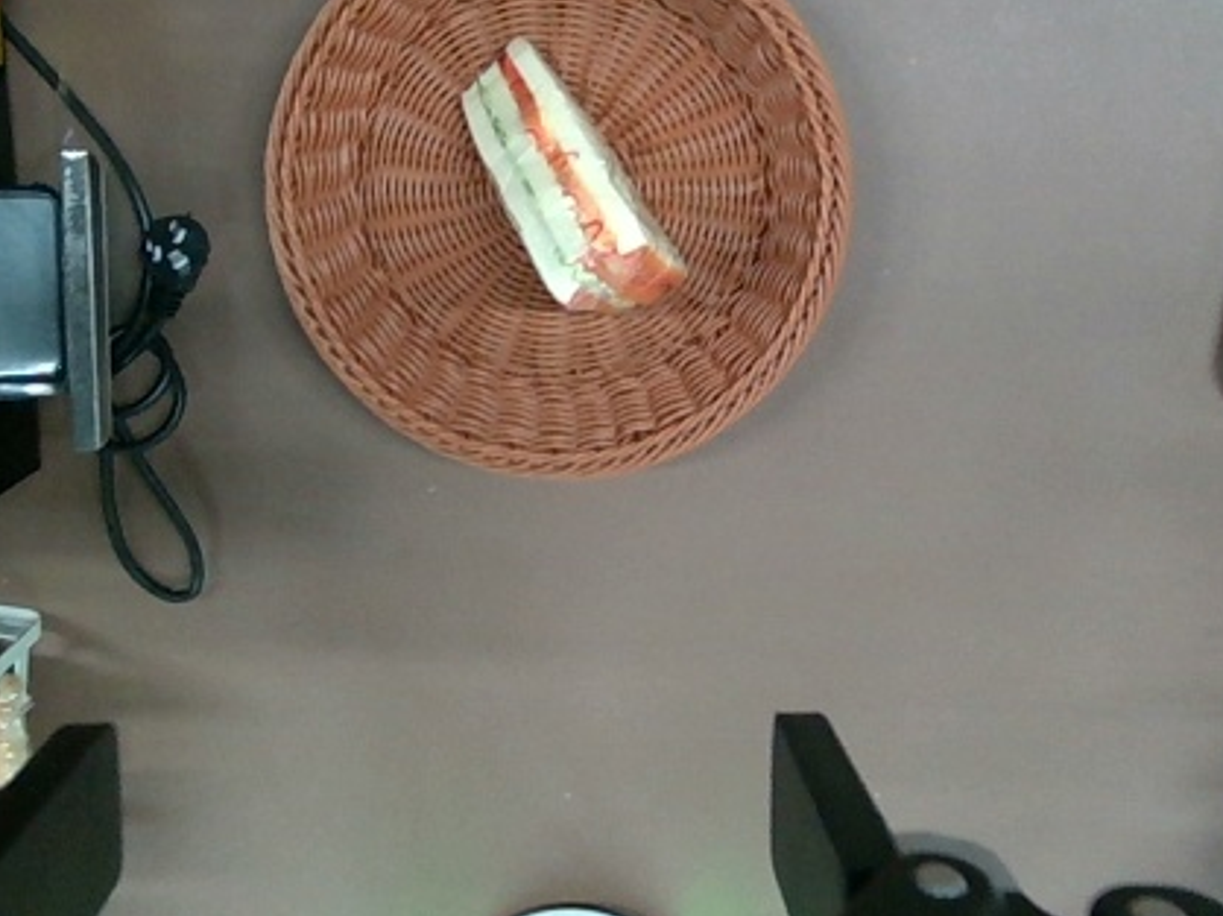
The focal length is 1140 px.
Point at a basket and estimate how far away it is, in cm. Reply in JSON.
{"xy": [680, 51], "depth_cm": 58.9}
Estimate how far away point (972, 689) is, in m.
0.663
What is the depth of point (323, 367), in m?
0.639
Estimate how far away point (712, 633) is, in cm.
66.2
